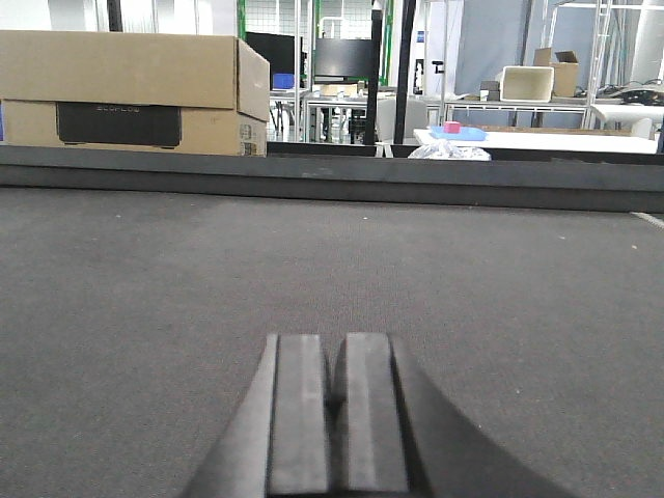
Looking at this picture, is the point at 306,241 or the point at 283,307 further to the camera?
the point at 306,241

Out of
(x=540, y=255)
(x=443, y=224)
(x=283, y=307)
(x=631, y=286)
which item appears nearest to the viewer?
(x=283, y=307)

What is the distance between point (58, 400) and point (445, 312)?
0.350 metres

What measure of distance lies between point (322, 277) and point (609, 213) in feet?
1.912

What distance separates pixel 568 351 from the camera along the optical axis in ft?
1.504

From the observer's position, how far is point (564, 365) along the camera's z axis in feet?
1.431

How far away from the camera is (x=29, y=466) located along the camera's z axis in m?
0.319

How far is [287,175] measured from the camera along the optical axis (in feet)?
3.083

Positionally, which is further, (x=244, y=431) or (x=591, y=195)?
(x=591, y=195)

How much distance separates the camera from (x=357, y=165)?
0.922 meters

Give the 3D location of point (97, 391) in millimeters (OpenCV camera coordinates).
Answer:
(-176, 121, 393)

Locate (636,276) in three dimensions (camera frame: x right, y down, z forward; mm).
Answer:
(370, 53, 625)

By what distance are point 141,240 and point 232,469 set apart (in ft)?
2.265

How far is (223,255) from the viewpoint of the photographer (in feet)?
2.201

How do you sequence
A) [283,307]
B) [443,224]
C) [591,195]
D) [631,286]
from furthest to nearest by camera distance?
[591,195] > [443,224] > [631,286] > [283,307]

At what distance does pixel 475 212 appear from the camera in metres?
0.889

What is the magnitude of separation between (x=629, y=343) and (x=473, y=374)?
164 mm

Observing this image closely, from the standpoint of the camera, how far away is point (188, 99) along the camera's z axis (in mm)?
946

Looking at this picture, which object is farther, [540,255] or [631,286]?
[540,255]

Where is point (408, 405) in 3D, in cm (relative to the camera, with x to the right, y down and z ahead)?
(1.4, 3.0, 8.9)

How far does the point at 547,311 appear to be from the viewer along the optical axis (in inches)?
21.00

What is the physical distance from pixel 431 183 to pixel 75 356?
0.652 metres

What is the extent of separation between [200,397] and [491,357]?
0.244 metres
